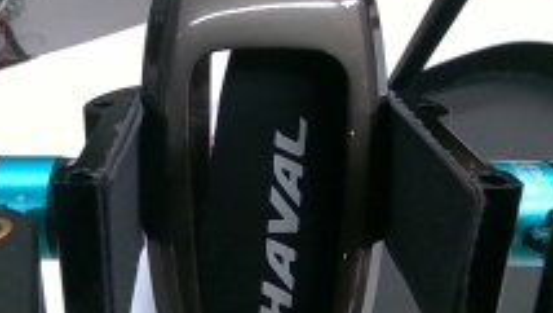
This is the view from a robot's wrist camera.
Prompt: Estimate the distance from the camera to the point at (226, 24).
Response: Approximately 7.4 cm.

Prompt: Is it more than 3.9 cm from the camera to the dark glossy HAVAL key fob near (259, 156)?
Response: yes

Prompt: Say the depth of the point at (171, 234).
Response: The point at (171, 234) sits about 8.1 cm away.

